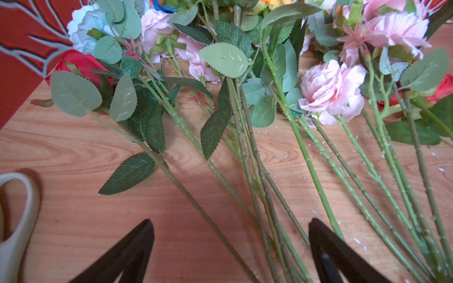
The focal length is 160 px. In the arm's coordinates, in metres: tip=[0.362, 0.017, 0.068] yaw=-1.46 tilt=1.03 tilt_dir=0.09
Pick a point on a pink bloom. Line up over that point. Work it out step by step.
Pink bloom: at (331, 84)
Where the gripper would land: (226, 232)
Offset right in the picture ≈ 0.105 m
Offset up in the picture ≈ 0.121 m
Picture right, in the arm's axes = (cos(yaw), sin(yaw)) = (cos(-1.46), sin(-1.46)) = (0.111, -0.994)
Picture up, in the arm's axes = (-sin(yaw), cos(yaw)) = (0.994, 0.111)
Move = offset right × picture right + offset up × picture up = 0.105 × (0.111, -0.994) + 0.121 × (0.994, 0.111) = (0.132, -0.091) m
Goal = tip + move = (0.362, 0.017) + (0.132, -0.091) = (0.494, -0.074) m
Distance to move = √(0.132² + (-0.091)²) = 0.160 m
Lined up to begin with (within 0.02 m)? 0.160 ≥ 0.02, so no
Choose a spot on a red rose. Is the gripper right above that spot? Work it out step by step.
Red rose: at (85, 62)
Where the gripper would land: (226, 232)
Offset right in the picture ≈ -0.161 m
Offset up in the picture ≈ 0.154 m
Picture right, in the arm's axes = (cos(yaw), sin(yaw)) = (cos(-1.46), sin(-1.46)) = (0.111, -0.994)
Picture up, in the arm's axes = (-sin(yaw), cos(yaw)) = (0.994, 0.111)
Move = offset right × picture right + offset up × picture up = -0.161 × (0.111, -0.994) + 0.154 × (0.994, 0.111) = (0.135, 0.177) m
Goal = tip + move = (0.362, 0.017) + (0.135, 0.177) = (0.497, 0.194) m
Distance to move = √(0.135² + 0.177²) = 0.223 m
Lined up (within 0.02 m)? 0.223 ≥ 0.02, so no
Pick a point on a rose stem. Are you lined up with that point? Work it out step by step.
Rose stem: at (285, 108)
Where the gripper would land: (226, 232)
Offset right in the picture ≈ 0.059 m
Offset up in the picture ≈ 0.101 m
Picture right, in the arm's axes = (cos(yaw), sin(yaw)) = (cos(-1.46), sin(-1.46)) = (0.111, -0.994)
Picture up, in the arm's axes = (-sin(yaw), cos(yaw)) = (0.994, 0.111)
Move = offset right × picture right + offset up × picture up = 0.059 × (0.111, -0.994) + 0.101 × (0.994, 0.111) = (0.107, -0.047) m
Goal = tip + move = (0.362, 0.017) + (0.107, -0.047) = (0.469, -0.030) m
Distance to move = √(0.107² + (-0.047)²) = 0.117 m
Lined up (within 0.02 m)? 0.117 ≥ 0.02, so no
